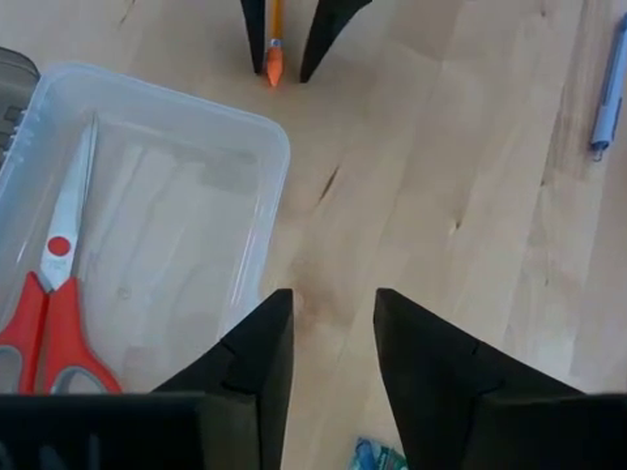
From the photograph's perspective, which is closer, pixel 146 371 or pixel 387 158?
pixel 146 371

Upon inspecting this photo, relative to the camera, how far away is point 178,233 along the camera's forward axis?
0.792 feet

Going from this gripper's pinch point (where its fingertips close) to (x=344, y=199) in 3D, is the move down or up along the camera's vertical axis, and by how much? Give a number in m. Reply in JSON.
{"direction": "up", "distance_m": 0.043}

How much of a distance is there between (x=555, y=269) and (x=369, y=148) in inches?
5.95

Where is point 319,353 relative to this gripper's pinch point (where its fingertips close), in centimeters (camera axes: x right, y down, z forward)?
(-0.1, 4.8, 13.4)

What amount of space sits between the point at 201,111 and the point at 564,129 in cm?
26.6

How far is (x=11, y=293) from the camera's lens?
214mm

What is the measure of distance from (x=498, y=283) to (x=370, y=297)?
0.290 ft

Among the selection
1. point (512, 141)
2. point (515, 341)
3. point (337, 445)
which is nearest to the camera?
point (337, 445)

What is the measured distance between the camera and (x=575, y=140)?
1.062 ft

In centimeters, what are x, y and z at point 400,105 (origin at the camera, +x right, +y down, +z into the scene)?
(6.0, -9.0, 29.7)

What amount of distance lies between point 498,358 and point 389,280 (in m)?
0.195

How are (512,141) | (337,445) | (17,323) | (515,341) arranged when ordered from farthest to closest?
(512,141)
(515,341)
(337,445)
(17,323)

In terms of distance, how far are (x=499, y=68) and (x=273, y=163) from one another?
194mm

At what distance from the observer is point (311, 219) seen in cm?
26.2

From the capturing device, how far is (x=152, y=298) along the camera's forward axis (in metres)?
0.230

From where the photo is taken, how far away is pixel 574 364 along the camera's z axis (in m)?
0.278

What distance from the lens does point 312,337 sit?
0.245 metres

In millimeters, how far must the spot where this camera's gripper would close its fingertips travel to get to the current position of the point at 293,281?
142

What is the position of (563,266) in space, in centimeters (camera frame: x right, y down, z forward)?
(17.0, 2.2, 29.4)

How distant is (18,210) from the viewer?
21.8 centimetres

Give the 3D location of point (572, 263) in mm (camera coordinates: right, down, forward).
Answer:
(177, 19, 297)

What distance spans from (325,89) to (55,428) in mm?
279

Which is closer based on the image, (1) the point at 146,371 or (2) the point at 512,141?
(1) the point at 146,371

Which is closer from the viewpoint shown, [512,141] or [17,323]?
[17,323]

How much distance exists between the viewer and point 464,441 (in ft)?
0.202

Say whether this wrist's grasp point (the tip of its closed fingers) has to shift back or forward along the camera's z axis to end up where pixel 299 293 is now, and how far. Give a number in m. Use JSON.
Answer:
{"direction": "forward", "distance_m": 0.140}
